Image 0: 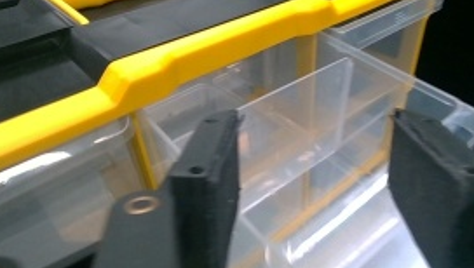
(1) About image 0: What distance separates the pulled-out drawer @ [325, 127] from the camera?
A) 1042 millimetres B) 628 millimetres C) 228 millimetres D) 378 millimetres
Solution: C
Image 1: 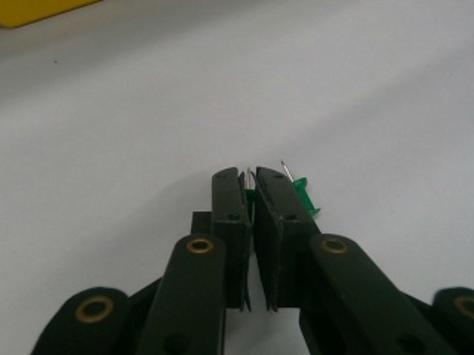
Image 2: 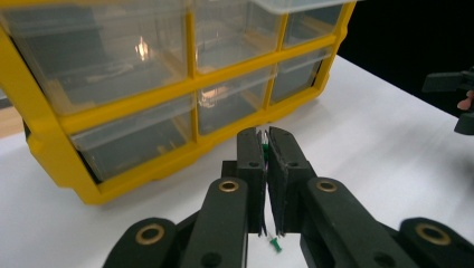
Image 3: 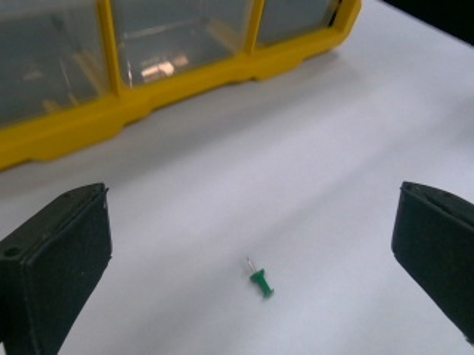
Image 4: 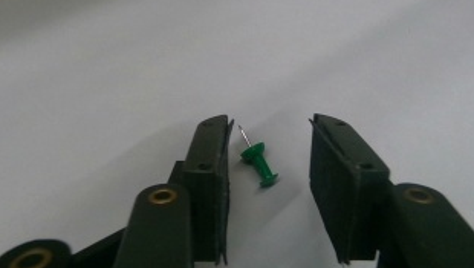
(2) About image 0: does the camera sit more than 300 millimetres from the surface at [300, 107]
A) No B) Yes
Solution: A
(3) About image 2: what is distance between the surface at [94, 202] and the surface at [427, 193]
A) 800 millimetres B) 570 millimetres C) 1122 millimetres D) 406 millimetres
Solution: D
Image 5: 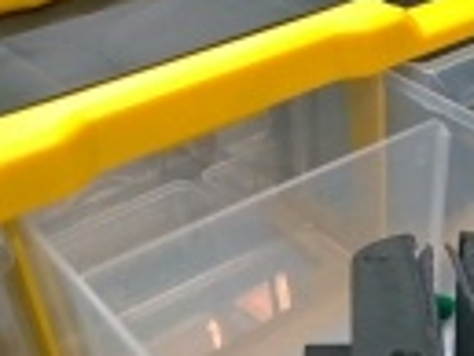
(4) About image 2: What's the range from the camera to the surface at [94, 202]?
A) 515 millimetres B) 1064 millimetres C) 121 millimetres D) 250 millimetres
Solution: D
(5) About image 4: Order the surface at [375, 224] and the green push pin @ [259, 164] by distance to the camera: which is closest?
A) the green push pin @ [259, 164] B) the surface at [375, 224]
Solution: B
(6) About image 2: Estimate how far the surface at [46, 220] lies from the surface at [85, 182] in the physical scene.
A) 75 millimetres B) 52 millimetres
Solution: A
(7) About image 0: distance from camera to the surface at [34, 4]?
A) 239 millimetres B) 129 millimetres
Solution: A
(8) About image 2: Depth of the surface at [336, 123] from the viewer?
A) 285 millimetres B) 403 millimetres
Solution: B
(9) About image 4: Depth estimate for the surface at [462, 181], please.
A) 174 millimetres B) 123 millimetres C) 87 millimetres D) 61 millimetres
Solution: B
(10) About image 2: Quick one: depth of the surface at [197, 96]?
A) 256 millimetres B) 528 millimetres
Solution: A
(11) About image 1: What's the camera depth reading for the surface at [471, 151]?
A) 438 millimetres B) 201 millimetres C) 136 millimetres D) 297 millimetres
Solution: C
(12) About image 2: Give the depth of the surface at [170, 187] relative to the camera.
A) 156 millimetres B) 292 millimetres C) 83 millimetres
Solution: B
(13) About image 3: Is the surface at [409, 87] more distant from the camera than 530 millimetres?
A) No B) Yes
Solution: A
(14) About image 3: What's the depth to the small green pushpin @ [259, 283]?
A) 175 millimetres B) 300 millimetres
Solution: A
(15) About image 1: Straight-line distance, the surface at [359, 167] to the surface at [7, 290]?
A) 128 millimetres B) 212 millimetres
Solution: A
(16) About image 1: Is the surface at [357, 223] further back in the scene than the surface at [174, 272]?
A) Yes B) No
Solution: A
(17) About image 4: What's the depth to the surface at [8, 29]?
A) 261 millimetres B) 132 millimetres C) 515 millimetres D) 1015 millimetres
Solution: B
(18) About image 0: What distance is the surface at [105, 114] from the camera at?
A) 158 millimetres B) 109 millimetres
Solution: A
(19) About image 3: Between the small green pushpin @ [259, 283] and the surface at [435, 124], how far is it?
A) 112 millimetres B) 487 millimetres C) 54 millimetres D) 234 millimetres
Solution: D
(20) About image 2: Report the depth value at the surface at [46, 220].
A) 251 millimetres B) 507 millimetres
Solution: A
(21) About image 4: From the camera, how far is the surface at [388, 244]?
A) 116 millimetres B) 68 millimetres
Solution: B
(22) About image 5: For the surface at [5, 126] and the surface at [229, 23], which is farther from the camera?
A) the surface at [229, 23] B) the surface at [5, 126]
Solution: A
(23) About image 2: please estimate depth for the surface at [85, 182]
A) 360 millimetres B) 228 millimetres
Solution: B
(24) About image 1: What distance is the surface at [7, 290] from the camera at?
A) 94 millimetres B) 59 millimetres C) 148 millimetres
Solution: A
